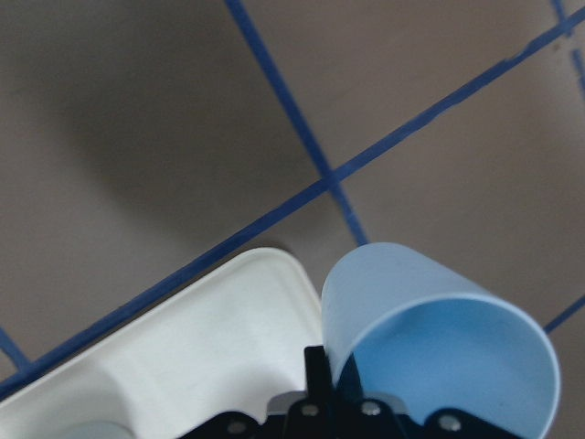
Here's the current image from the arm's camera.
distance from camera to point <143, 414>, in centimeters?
Approximately 30.6 centimeters.

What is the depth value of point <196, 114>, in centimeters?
Approximately 28.8 centimeters.

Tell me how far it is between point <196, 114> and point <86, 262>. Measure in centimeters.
Approximately 12.3 centimeters.

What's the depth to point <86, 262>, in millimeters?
Approximately 282 millimeters.

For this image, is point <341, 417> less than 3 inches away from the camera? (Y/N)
N.

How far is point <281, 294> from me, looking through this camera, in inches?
Approximately 12.6 inches.

